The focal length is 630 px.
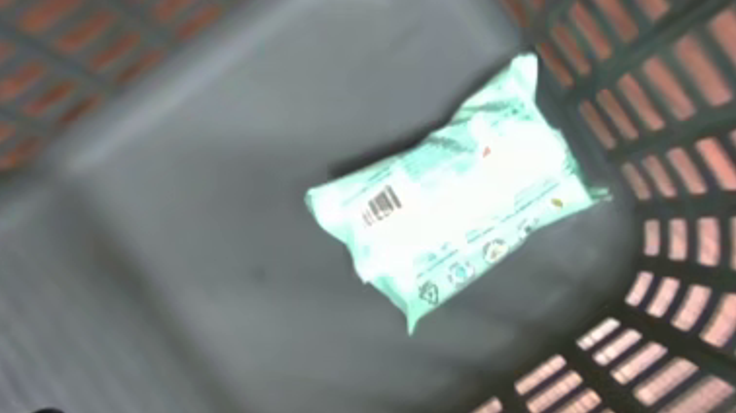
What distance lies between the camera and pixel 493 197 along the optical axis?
32.4cm

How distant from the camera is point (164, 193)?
35.9 centimetres

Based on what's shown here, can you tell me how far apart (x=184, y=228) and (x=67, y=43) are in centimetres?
11.7

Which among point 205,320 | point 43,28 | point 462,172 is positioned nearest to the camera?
point 43,28

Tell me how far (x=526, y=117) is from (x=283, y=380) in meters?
0.192

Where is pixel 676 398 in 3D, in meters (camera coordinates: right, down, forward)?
(0.112, 0.069, 0.221)

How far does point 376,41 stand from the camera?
356 millimetres

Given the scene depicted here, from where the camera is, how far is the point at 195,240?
0.357m

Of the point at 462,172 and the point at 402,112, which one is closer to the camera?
the point at 462,172

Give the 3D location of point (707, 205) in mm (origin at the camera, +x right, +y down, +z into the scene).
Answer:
(144, 0, 261)

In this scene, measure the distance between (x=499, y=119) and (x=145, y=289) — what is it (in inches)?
8.44

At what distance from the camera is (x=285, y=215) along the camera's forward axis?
35.4 centimetres

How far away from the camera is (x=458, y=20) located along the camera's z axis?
1.159ft

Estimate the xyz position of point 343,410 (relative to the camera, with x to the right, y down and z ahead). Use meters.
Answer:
(-0.013, 0.110, 0.339)

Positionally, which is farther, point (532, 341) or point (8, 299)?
point (8, 299)

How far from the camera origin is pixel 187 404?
1.135 feet

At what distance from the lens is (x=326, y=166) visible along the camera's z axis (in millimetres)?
354

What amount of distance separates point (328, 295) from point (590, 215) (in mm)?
149

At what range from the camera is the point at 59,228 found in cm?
35.6

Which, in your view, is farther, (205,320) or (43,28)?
(205,320)

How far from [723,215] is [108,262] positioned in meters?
0.309

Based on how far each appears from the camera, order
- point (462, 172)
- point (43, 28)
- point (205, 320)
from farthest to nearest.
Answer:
1. point (205, 320)
2. point (462, 172)
3. point (43, 28)

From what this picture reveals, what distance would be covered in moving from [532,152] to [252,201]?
0.155m
